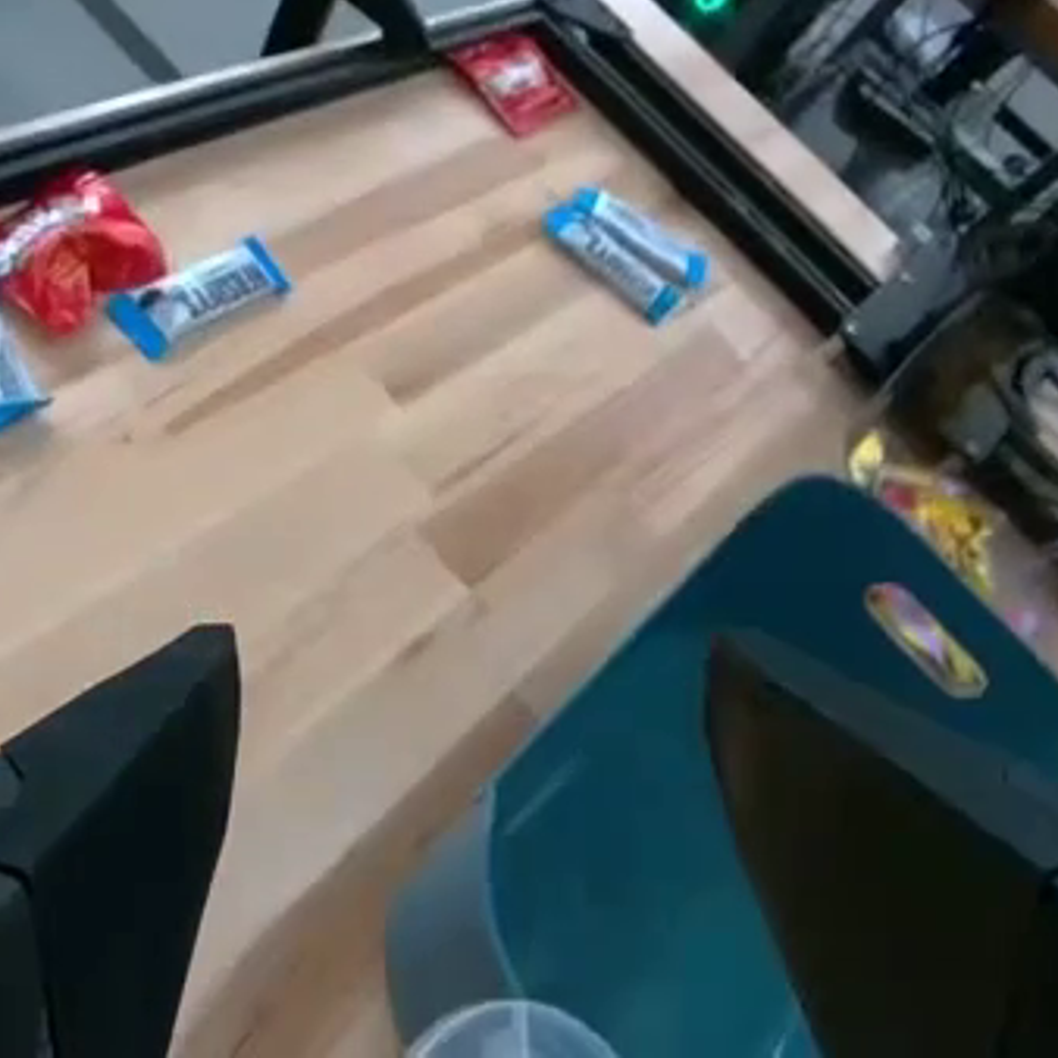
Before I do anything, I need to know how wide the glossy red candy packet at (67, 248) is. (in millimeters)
About 71 millimeters across.
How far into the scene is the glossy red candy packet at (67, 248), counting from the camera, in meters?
Somewhere near 0.451 meters.
